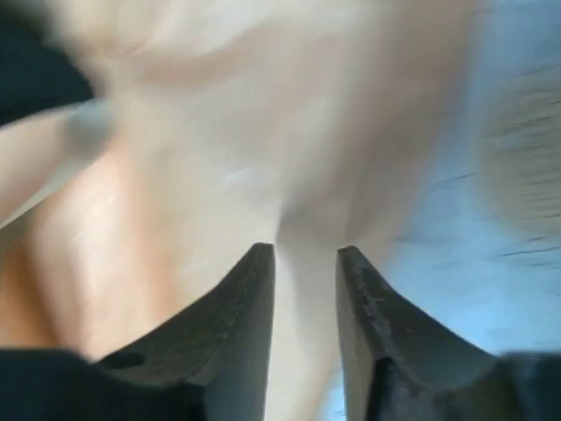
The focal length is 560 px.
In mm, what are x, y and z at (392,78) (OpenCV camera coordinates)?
(32, -38, 157)

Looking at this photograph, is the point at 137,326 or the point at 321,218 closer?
the point at 321,218

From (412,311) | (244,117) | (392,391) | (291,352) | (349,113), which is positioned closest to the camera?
(392,391)

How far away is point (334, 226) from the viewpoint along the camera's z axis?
183 mm

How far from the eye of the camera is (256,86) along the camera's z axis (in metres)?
0.18

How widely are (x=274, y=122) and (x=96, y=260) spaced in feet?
0.39

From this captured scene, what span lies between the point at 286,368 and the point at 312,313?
1.12 inches

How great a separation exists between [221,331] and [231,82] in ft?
0.38

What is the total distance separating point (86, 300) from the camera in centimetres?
26.6

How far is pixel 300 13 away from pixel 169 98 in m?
0.06

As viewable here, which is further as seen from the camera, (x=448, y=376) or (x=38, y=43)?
(x=38, y=43)

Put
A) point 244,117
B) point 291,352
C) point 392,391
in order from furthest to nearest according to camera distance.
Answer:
1. point 291,352
2. point 244,117
3. point 392,391

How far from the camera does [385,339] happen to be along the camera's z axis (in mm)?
84

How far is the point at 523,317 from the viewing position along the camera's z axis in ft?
0.52

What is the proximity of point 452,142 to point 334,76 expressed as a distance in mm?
40

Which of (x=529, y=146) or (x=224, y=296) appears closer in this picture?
(x=224, y=296)

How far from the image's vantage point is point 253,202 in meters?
0.20

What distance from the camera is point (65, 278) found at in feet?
0.88

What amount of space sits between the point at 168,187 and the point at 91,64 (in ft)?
0.18

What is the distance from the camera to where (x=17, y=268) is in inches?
10.97

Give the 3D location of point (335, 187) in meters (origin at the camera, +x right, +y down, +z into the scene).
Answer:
(0.018, -0.007, 0.178)

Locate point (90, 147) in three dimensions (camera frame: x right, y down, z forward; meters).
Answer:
(-0.077, -0.026, 0.231)

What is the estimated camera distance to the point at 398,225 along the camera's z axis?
17.1cm
